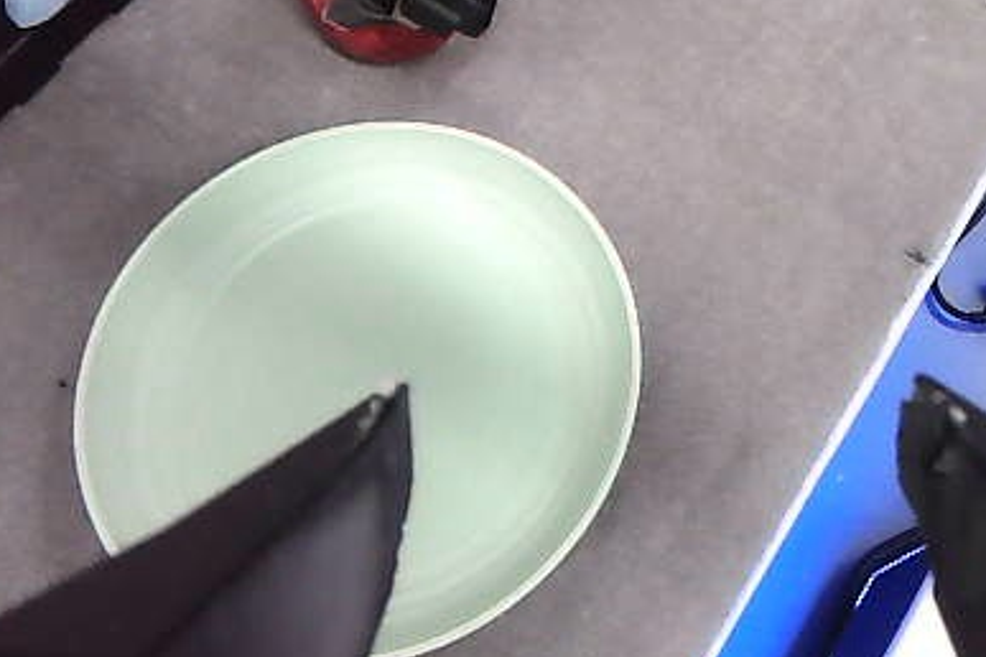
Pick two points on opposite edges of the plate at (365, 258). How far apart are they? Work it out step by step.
Physical size ~ 19.6 cm
Edges: (126, 270), (613, 479)
Apparent size = sqrt((613 - 126)**2 + (479 - 270)**2) = 530 px
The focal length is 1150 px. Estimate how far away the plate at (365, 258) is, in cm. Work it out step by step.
Distance from the camera = focal length * physical size / apparent size = 1150 * 19.6 / 530 = 42.5 cm
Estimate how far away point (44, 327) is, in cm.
46.0
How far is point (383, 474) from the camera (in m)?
0.118
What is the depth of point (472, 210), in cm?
45.8
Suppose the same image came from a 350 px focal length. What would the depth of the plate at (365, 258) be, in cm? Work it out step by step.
Distance from the camera = focal length * physical size / apparent size = 350 * 19.6 / 530 = 12.9 cm
